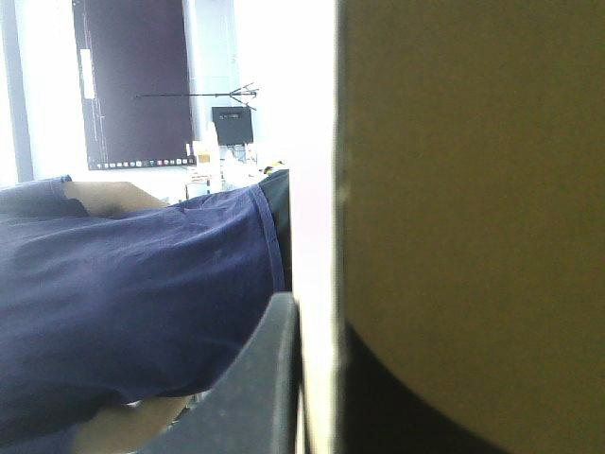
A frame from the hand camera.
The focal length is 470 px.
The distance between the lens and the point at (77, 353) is 0.686m.
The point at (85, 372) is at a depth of 0.690m.
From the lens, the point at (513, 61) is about 0.078m away.
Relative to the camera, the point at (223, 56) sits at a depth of 4.458m.
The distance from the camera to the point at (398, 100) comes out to 0.079m.
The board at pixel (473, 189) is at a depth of 0.083m.
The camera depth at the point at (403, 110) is 0.080m.
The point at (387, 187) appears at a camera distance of 0.083m.
